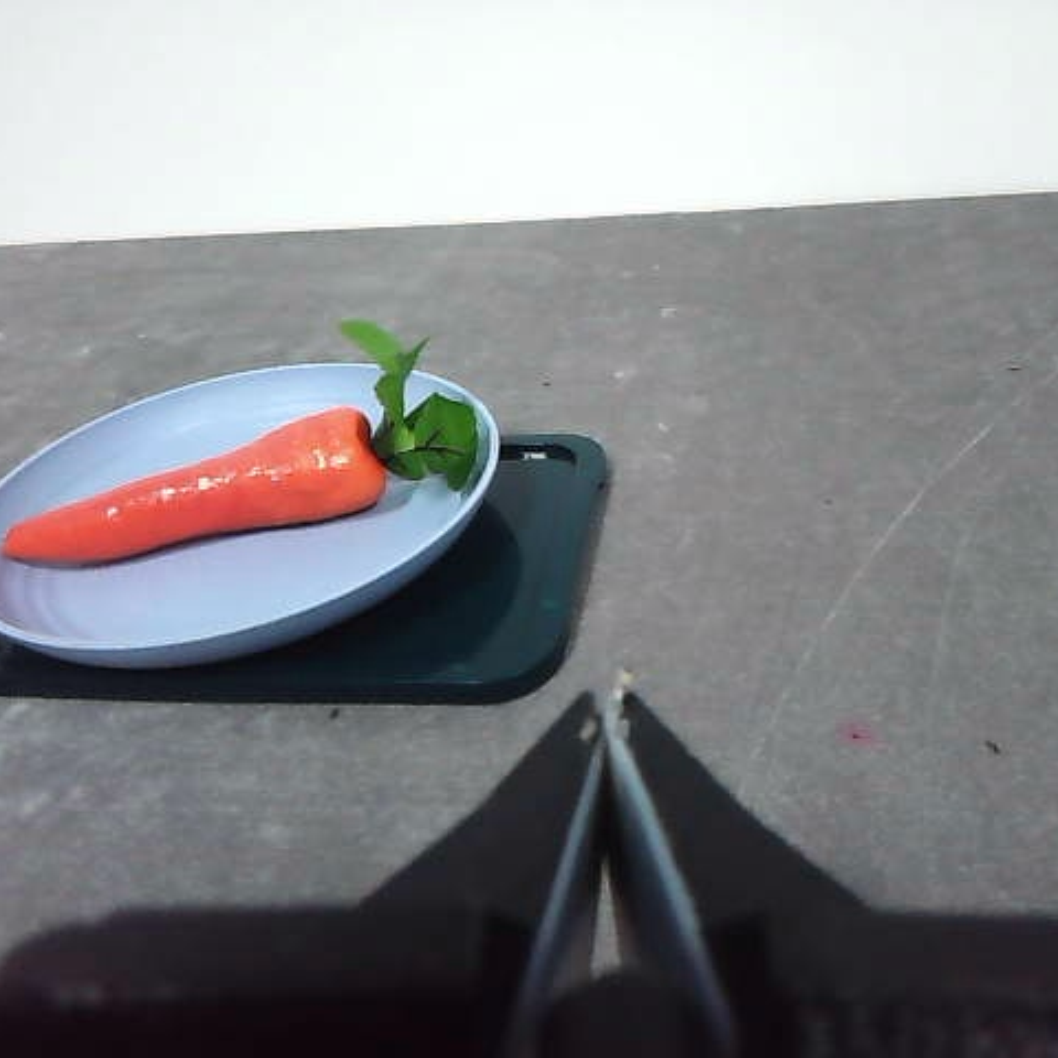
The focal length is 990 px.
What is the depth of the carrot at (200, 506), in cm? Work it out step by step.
Physical span ~ 12.9 cm
Edge pixels: (36, 561), (371, 450)
Span in pixels = sqrt((371 - 36)**2 + (561 - 450)**2) = 353 px
Depth = focal length * physical span / span in pixels = 990 * 12.9 / 353 = 36.2 cm
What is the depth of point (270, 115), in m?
0.743
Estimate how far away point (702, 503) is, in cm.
40.2
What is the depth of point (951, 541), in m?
0.366
